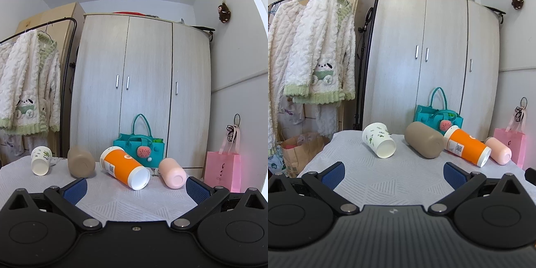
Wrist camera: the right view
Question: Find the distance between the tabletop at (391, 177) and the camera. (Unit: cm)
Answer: Somewhere near 29.4 centimetres.

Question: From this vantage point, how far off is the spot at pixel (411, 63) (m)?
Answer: It's 0.945 metres away.

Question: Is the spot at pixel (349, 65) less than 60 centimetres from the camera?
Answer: No

